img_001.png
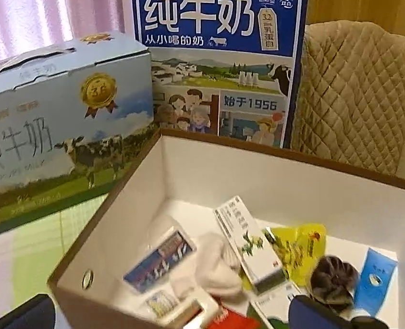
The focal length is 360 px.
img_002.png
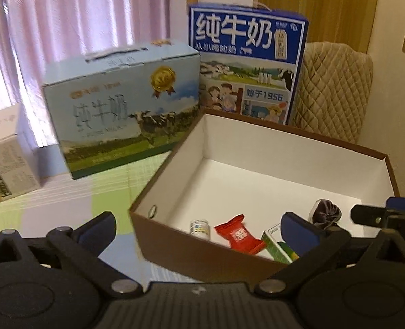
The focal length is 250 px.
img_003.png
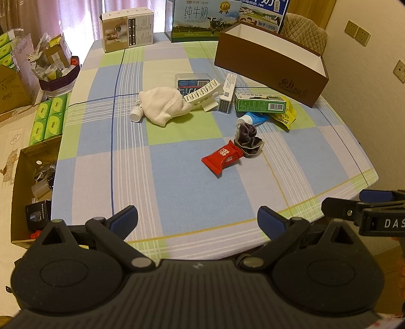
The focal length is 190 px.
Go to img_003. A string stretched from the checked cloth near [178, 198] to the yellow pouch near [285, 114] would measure 33.9 centimetres.
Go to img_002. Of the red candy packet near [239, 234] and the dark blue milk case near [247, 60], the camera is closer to the red candy packet.
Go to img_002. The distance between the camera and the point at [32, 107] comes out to 115.5 centimetres.
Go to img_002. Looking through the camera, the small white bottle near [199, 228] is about 35.8 centimetres away.
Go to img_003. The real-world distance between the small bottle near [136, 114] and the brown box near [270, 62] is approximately 39.4 centimetres.
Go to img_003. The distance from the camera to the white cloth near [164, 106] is 36.7 centimetres.
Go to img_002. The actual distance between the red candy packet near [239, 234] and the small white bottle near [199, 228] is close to 5.8 centimetres.
